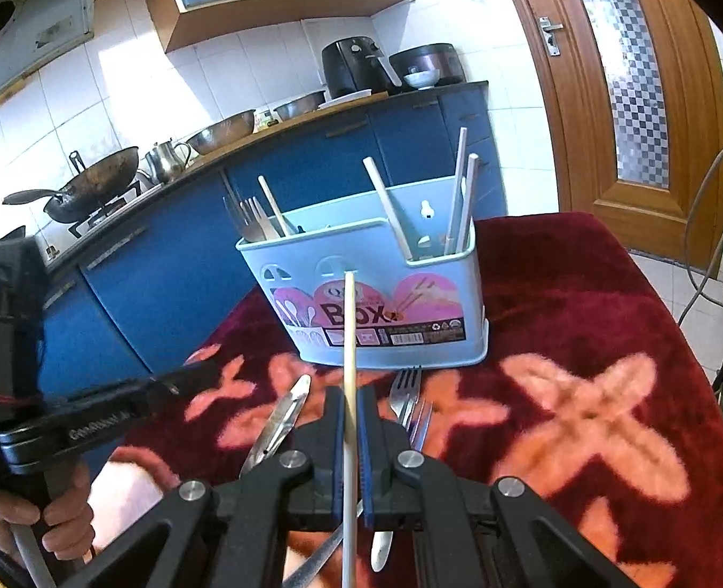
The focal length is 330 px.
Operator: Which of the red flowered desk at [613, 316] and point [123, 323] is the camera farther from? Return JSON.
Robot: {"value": "point [123, 323]"}
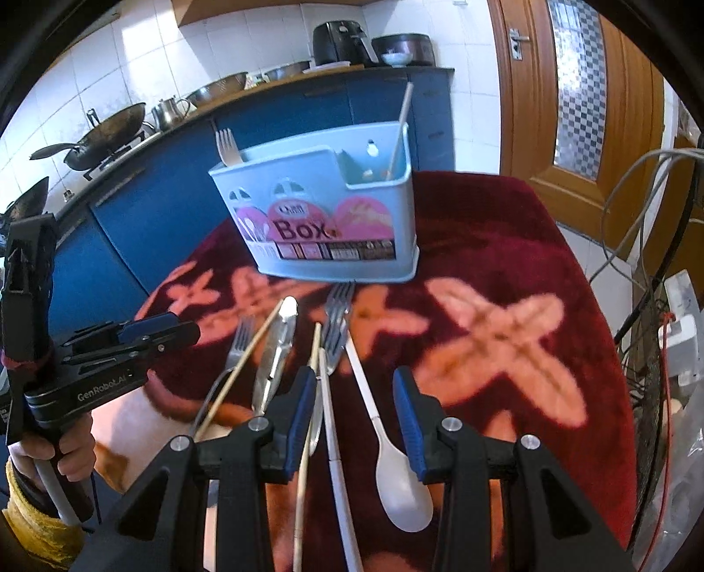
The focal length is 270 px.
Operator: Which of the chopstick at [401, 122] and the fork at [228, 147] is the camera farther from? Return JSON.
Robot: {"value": "fork"}
